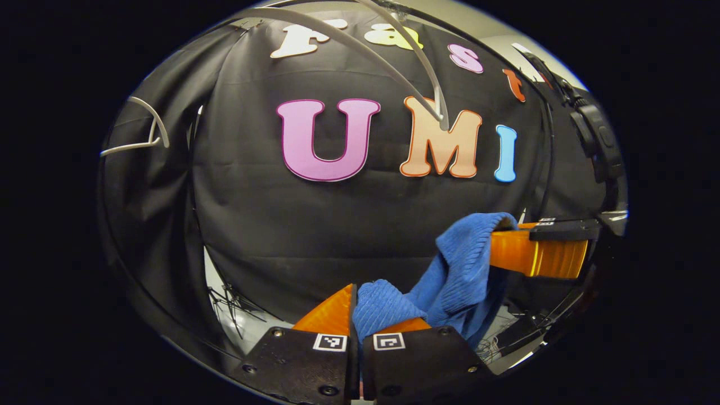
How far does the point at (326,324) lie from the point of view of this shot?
The camera sees the point at (326,324) at a depth of 7.9 cm.

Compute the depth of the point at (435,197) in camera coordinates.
In camera coordinates, the point at (435,197) has a depth of 58.1 cm.

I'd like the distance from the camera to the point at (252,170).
From the lens, the point at (252,170) is about 48.0 cm away.

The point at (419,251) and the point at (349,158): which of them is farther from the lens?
Between the point at (419,251) and the point at (349,158), the object deeper in the scene is the point at (419,251).

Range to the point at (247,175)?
From where the picture was taken, the point at (247,175) is about 48.1 cm away.

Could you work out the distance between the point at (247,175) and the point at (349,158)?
Measured in 3D, the distance from the point at (247,175) to the point at (349,158) is 32.9 cm.

